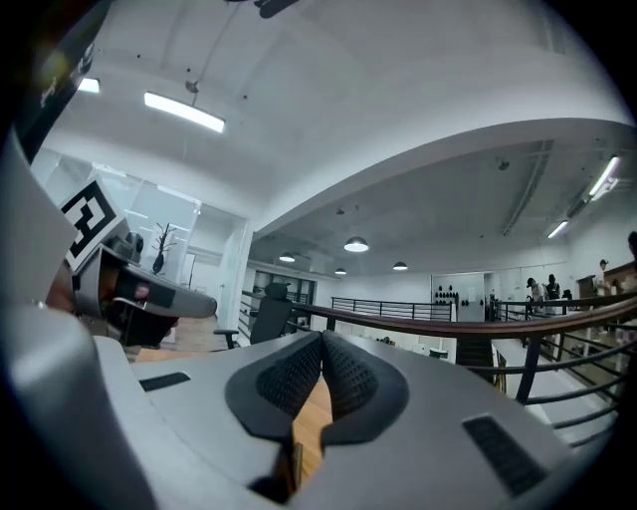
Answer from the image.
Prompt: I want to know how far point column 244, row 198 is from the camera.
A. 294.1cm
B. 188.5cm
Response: A

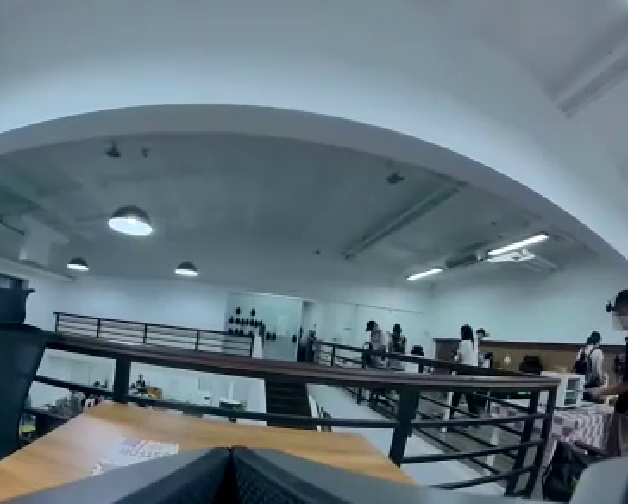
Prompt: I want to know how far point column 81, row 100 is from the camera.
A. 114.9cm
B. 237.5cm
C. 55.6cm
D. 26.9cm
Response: A

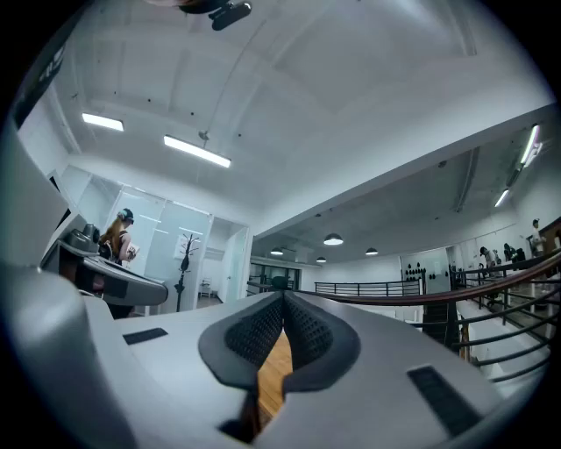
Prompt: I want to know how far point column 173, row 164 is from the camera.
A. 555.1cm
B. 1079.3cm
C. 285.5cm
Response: C

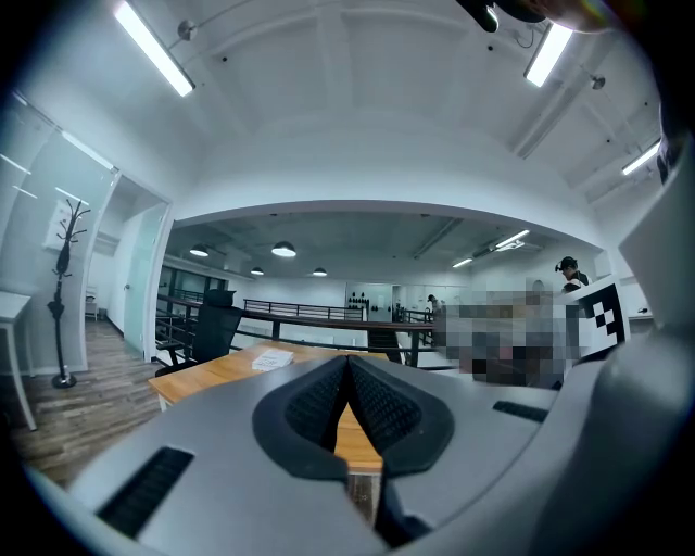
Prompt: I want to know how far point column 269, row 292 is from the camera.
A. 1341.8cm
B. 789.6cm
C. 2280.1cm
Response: B

